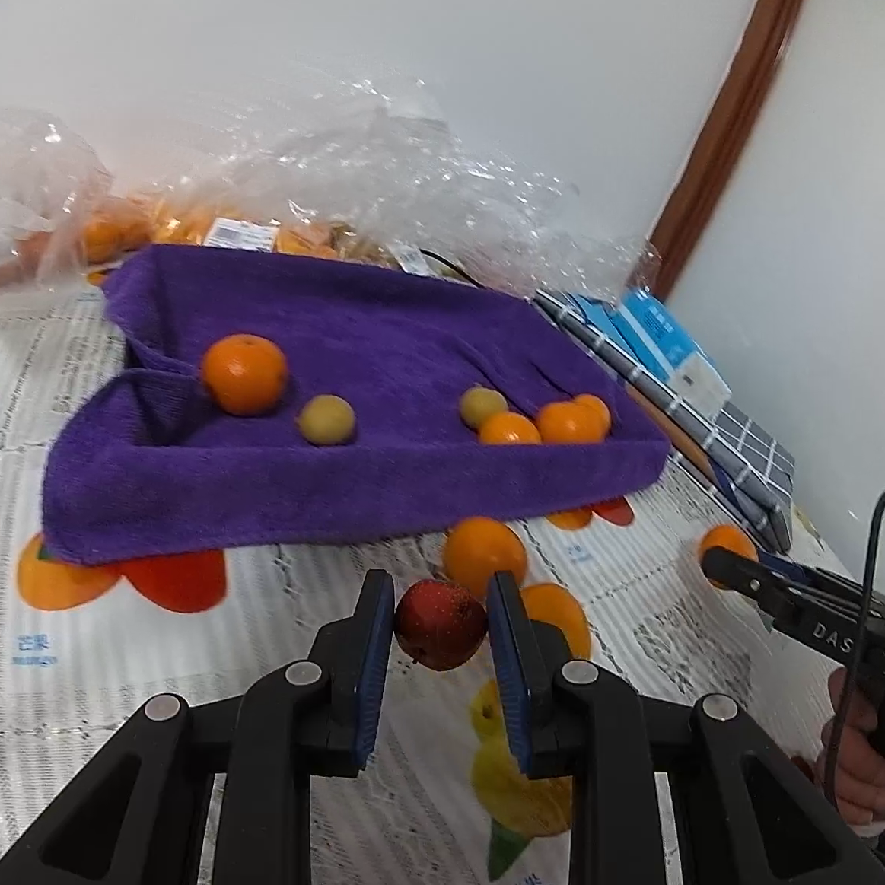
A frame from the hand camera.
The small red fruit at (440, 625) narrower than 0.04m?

Yes

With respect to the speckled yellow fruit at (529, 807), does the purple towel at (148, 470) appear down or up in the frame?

up

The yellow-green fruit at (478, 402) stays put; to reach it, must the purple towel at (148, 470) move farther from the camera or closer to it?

farther

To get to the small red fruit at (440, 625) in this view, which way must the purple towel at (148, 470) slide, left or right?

right

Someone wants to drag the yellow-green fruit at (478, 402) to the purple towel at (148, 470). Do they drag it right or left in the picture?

left

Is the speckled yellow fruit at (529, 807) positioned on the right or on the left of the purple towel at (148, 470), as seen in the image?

right

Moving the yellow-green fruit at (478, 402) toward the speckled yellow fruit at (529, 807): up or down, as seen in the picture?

down

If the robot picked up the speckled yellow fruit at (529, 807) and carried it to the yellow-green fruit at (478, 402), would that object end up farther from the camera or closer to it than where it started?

farther

